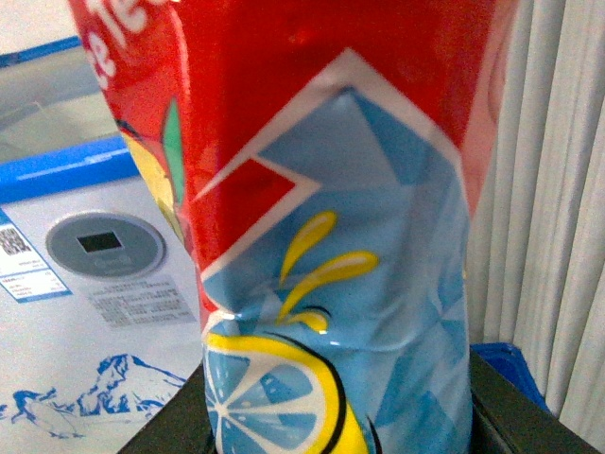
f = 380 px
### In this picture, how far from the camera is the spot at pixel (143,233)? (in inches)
9.7 inches

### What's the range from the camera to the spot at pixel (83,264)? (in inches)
10.5 inches

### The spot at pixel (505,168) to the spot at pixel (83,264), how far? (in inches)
20.4 inches

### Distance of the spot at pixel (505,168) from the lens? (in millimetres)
521 millimetres

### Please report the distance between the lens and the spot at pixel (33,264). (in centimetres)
27.0 centimetres

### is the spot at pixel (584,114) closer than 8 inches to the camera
No

